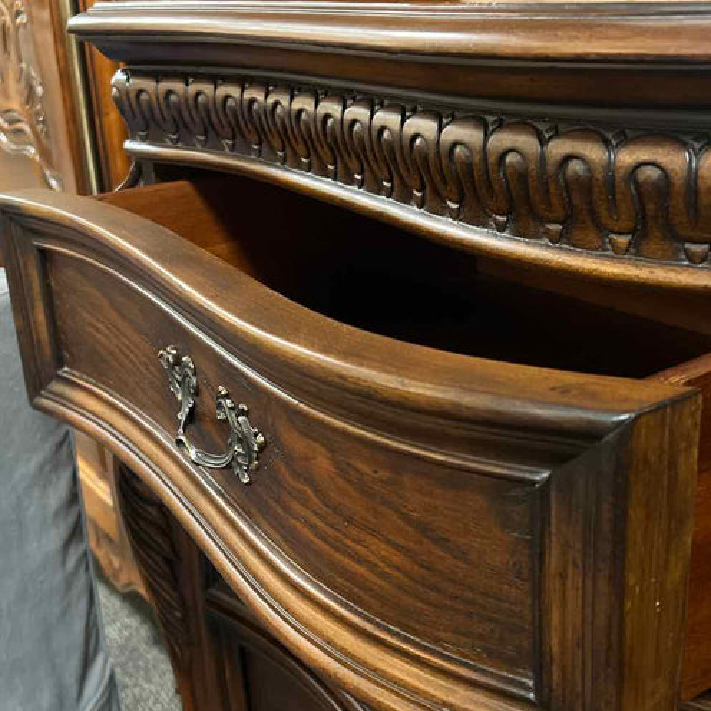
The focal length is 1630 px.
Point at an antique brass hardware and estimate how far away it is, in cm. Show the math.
Position in the image: (225, 412)
Opposite edges: (161, 350), (251, 479)
Span in the image = sqrt((251 - 161)^2 + (479 - 350)^2) = 157 px
Physical span: about 7.9 cm
Distance from the camera = focal length * physical span / span in the image = 1630 * 7.9 / 157 = 82.0 cm
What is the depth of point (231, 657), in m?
1.22
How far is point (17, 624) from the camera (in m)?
1.32
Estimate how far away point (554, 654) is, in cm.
69.1
